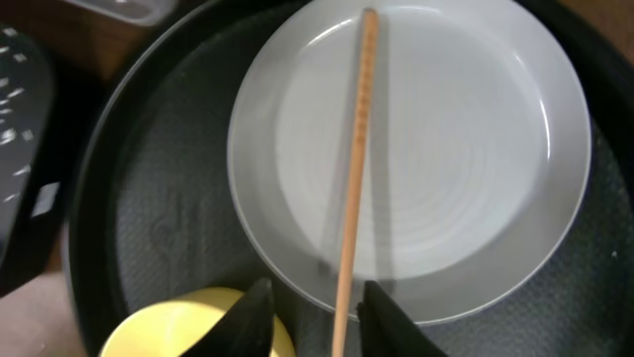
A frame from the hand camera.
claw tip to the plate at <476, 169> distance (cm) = 13.5
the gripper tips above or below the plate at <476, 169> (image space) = below
